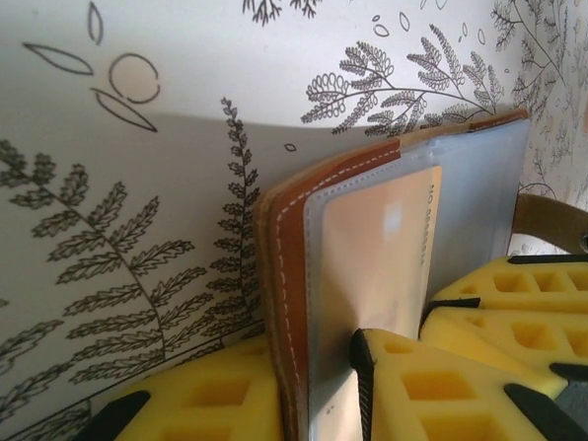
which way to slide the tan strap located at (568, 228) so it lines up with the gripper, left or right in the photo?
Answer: Left
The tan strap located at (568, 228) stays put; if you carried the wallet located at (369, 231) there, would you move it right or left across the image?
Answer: Right
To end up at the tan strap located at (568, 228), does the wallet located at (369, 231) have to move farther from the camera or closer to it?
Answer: Farther
